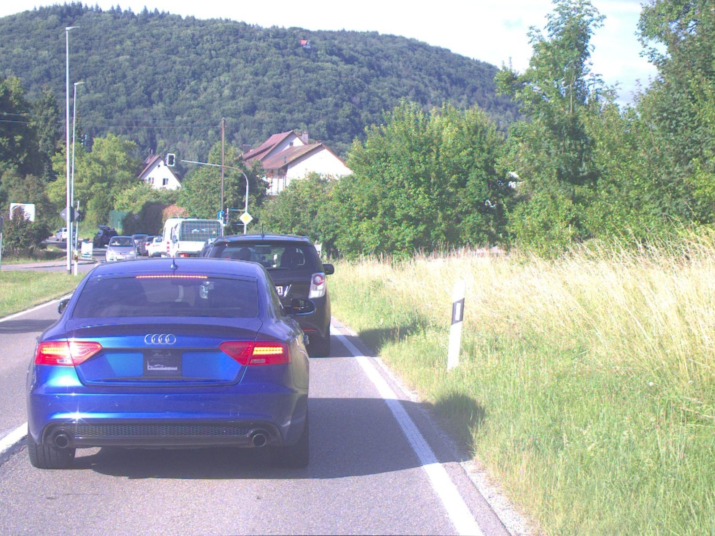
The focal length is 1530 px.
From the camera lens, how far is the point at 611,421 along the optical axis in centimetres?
1120

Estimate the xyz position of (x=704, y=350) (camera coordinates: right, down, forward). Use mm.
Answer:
(2839, 673, 12563)

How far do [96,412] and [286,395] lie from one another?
1125 millimetres

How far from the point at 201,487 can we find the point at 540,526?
7.44 ft

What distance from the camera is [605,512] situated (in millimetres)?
7993

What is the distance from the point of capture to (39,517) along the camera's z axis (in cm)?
835

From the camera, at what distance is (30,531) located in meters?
8.01

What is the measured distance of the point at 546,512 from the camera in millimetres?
8319

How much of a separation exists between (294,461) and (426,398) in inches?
222

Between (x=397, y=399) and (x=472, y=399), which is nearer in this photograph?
(x=472, y=399)

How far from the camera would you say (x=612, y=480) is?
28.8 ft

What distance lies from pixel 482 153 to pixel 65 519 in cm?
6351

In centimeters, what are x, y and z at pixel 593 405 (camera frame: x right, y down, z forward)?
(186, 108, 1206)

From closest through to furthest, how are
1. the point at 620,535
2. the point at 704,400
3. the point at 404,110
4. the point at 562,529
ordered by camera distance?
the point at 620,535 < the point at 562,529 < the point at 704,400 < the point at 404,110

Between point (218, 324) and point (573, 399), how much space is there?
4150mm

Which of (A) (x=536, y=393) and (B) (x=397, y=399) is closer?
(A) (x=536, y=393)

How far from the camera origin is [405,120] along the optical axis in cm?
5879

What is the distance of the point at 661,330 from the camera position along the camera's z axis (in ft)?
50.3

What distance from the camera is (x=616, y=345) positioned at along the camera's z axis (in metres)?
16.5

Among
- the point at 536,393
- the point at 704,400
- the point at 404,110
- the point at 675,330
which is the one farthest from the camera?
the point at 404,110

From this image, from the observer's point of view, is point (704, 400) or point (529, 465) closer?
point (529, 465)

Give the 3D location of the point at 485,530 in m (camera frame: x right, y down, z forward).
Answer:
(0.69, 1.40, 8.21)

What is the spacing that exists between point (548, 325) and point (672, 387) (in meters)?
5.68
